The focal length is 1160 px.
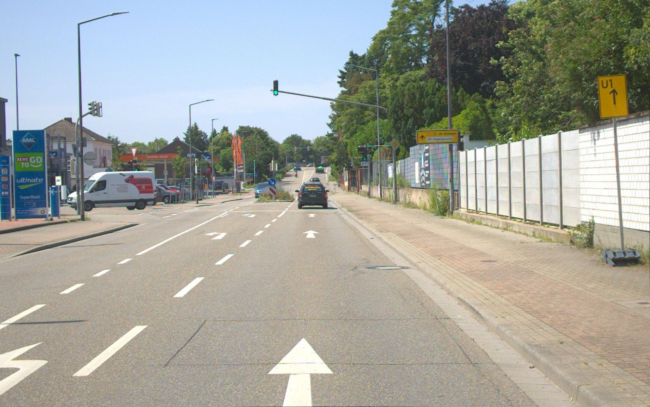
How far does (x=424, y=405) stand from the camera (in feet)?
25.8

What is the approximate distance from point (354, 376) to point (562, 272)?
8369 millimetres

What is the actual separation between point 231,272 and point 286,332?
751cm

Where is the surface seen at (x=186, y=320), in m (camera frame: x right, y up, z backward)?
(-1.47, -1.30, -12.57)

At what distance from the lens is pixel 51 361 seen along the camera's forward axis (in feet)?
32.1

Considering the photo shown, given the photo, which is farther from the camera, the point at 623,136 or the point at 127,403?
the point at 623,136

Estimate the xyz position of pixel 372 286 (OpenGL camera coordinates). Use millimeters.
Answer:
(693, -1203, -16241)

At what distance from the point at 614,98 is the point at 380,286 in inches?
180

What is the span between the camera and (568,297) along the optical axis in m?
13.7

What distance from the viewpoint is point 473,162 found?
39485 mm

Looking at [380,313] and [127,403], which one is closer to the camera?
[127,403]

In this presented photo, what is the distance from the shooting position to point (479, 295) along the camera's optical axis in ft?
46.9

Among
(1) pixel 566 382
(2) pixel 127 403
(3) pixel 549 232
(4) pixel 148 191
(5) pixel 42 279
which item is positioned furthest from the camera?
(4) pixel 148 191

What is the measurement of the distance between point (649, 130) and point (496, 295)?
4964mm

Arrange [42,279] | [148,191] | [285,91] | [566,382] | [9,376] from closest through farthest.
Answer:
[566,382] < [9,376] < [42,279] < [285,91] < [148,191]

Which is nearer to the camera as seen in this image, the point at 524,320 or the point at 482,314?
the point at 524,320

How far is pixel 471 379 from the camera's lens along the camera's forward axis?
28.9 feet

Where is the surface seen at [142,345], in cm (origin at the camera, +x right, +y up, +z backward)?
(-167, -134, -1075)

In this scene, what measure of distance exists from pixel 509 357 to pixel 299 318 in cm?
316

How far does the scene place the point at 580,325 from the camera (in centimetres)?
1120

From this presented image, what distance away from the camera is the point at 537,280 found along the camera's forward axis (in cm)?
1582

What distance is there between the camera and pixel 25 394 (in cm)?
840

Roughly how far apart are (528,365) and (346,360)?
1518 mm
